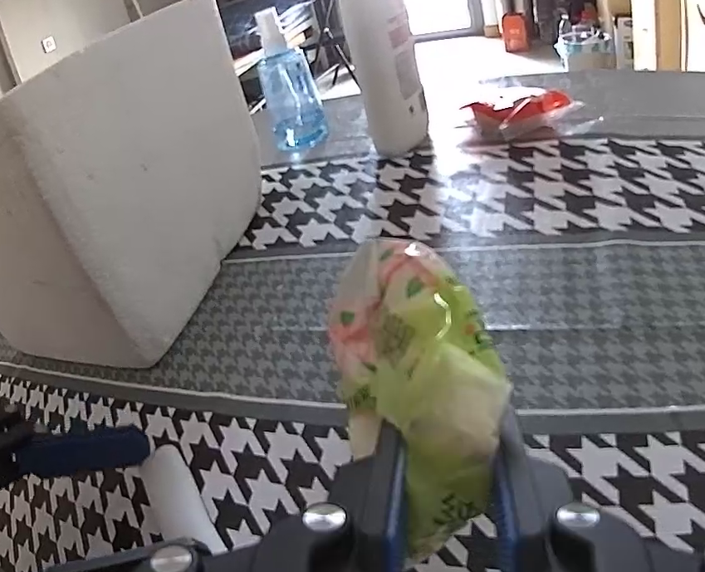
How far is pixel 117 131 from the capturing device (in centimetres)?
22.8

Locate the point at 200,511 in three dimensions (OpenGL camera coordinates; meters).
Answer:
(-0.062, -0.085, -0.177)

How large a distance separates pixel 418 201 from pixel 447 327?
211mm

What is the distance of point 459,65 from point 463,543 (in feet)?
10.577

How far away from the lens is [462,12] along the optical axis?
3.374 metres

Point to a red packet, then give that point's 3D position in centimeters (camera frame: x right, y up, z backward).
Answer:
(519, 115), at (11.5, 12.2, -33.3)

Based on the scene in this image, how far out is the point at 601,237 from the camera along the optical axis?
0.240 m

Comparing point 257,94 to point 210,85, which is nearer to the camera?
point 210,85

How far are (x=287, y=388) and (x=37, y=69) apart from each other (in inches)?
115.45

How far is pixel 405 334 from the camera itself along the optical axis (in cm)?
12.0

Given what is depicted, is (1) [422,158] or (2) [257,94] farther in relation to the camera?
(2) [257,94]

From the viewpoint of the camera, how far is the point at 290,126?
43.1 centimetres

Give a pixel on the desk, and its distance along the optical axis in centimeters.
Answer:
(697, 514), 12.3 centimeters

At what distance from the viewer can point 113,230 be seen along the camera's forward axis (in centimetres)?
23.0

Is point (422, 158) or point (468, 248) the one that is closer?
point (468, 248)

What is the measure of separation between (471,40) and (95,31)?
8.548 feet

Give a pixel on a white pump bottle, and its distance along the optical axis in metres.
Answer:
[382,57], 0.329 metres

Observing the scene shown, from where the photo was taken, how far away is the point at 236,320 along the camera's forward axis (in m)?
0.274

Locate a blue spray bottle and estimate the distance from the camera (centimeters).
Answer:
(291,90), 41.4 centimeters

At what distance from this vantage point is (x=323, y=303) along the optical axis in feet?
0.862

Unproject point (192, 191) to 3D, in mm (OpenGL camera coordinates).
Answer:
(-96, 55, -288)
